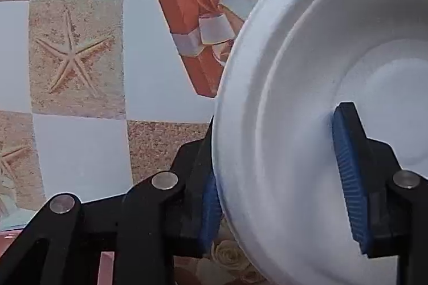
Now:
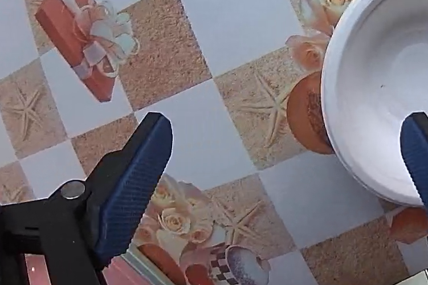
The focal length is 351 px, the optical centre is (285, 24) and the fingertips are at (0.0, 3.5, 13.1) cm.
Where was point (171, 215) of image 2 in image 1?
[229, 248]
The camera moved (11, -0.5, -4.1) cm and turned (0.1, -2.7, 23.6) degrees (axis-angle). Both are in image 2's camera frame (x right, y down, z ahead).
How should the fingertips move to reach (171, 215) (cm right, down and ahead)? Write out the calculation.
Same point in image 1: (229, 248)
Lens distortion: too large to triangulate
Depth: about 20.8 cm
Right of the camera: about -7.9 cm
Down from the camera: about 13.2 cm
Offset = (right, down, depth) - fingertips = (-7.9, 13.2, 20.8) - (0.0, 3.5, 13.1) = (-7.9, 9.7, 7.7) cm
If I closed now, would that point be between the fingertips? no
